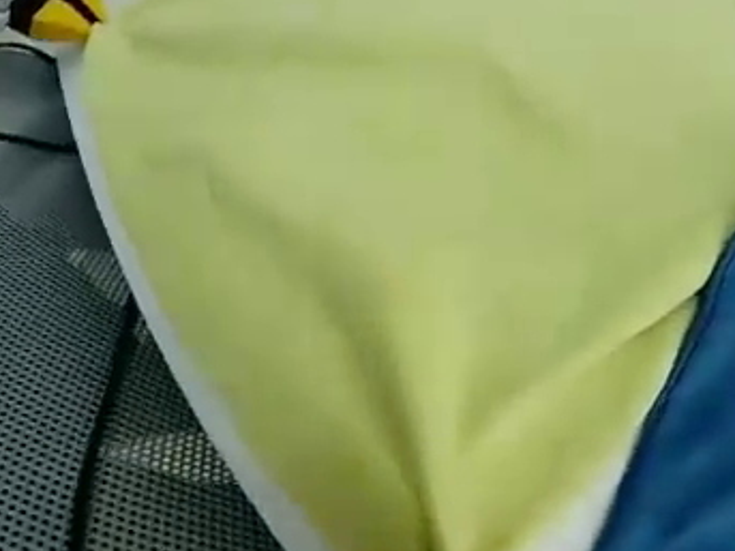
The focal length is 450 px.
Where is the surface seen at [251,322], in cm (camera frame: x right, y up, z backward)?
(-3.6, -1.4, -13.7)

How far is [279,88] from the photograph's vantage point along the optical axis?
16.1cm

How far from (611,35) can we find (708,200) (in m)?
0.075

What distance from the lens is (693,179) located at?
113 millimetres

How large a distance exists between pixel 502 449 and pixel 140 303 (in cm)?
13.2

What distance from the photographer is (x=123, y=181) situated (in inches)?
6.81

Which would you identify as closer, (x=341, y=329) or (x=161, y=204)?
(x=341, y=329)

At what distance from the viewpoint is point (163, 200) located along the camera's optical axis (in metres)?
0.161

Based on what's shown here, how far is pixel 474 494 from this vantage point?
0.105 metres

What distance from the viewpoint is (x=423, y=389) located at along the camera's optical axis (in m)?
0.114

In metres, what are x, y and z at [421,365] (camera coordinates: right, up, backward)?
(0.014, -0.024, -0.116)

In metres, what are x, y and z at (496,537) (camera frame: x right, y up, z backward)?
(0.033, -0.068, -0.101)

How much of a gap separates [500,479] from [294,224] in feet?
0.316

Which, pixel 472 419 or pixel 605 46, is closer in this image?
pixel 472 419

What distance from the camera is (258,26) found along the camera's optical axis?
0.586 feet

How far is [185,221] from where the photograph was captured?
0.155 metres

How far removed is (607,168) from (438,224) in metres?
0.055

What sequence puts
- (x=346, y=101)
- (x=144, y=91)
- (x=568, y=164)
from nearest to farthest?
1. (x=568, y=164)
2. (x=346, y=101)
3. (x=144, y=91)

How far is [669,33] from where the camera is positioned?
0.133 metres

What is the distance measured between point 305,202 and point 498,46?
0.088m

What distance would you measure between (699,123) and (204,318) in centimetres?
17.9

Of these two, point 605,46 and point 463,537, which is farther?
point 605,46

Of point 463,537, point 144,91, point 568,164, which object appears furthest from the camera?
point 144,91
